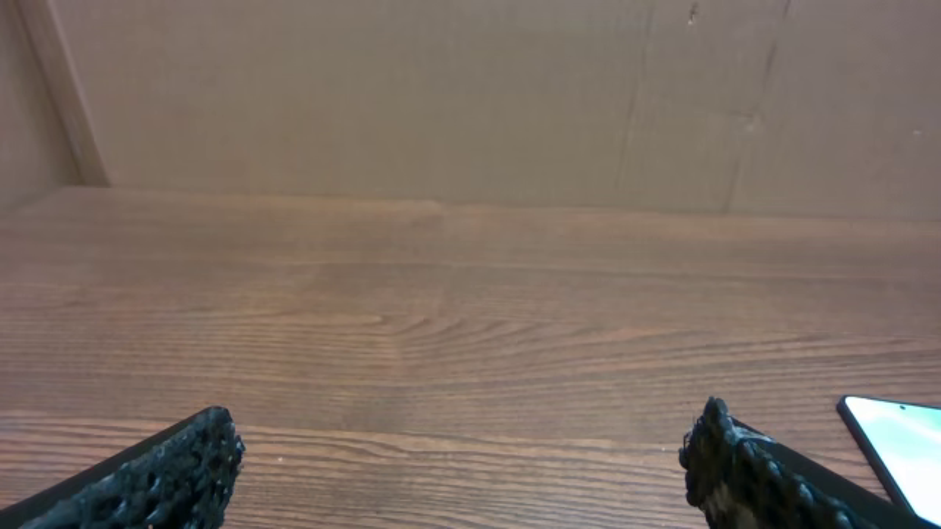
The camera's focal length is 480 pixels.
The TCP must translate sideways to align with the phone seen at (893,426), by 27.3 centimeters right.
To be level with the phone seen at (893,426), the gripper must still advance 15.8 centimeters.
